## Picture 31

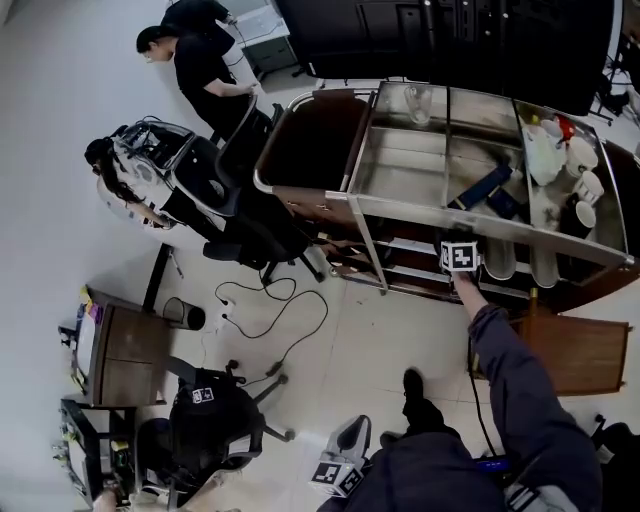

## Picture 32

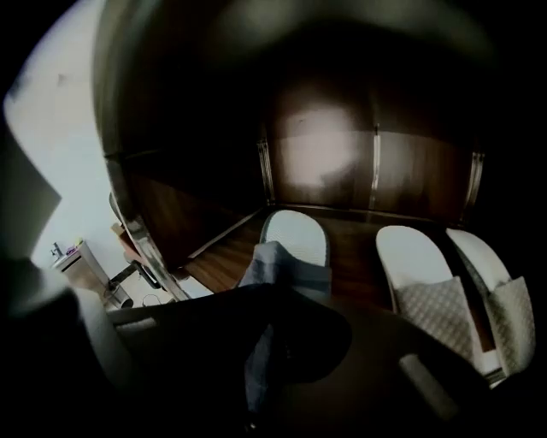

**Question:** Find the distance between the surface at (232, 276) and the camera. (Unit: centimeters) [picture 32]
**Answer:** 20.1 centimetres

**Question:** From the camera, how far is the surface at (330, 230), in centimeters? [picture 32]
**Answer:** 29.0 centimetres

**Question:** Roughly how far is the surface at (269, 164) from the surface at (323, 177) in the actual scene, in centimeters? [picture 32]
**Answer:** 19.9 centimetres

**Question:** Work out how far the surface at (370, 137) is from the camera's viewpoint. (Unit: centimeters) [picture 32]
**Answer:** 26.7 centimetres

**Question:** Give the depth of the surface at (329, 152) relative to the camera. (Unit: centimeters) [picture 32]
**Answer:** 34.1 centimetres

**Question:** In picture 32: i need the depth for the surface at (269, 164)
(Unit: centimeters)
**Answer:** 45.5 centimetres

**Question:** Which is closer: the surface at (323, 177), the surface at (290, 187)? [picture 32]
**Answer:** the surface at (323, 177)

